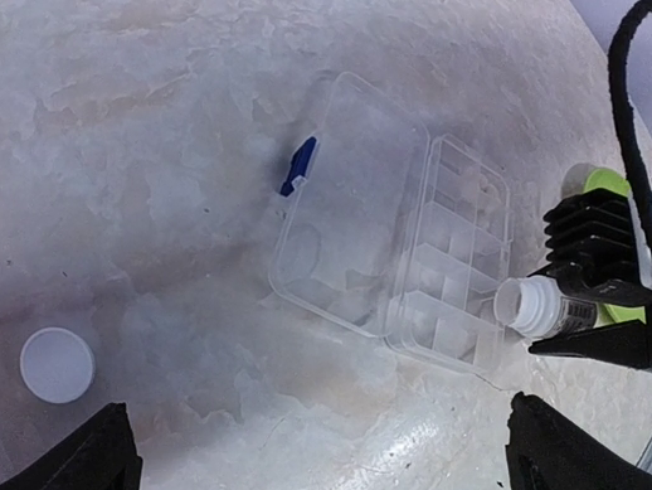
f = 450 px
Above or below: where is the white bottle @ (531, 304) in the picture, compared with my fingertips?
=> The white bottle @ (531, 304) appears above the fingertips in the picture.
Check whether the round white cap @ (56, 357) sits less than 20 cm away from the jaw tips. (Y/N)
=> Y
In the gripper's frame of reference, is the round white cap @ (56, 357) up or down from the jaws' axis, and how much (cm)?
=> The gripper should go 2.1 cm down.
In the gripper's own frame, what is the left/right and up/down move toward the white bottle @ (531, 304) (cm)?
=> Move 10.6 cm right and 4.2 cm down.
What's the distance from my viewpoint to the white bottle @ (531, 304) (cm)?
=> I'd say 19.9 cm.
